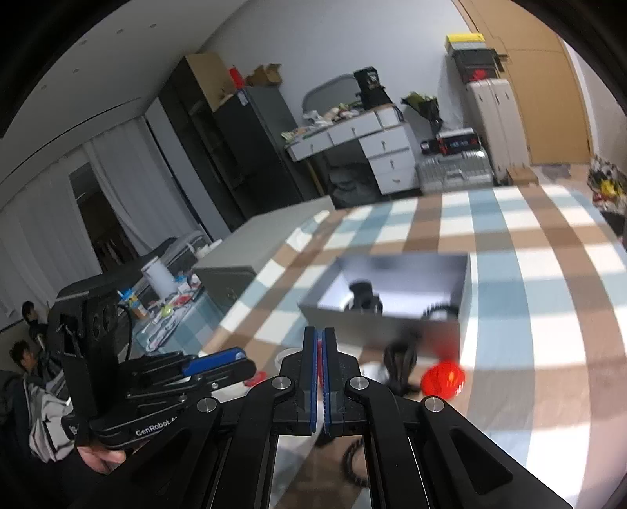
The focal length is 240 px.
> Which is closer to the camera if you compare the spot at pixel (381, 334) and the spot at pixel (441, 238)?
the spot at pixel (381, 334)
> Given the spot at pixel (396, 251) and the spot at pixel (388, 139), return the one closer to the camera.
the spot at pixel (396, 251)
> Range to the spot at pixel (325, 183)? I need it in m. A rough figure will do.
approx. 2.1 metres
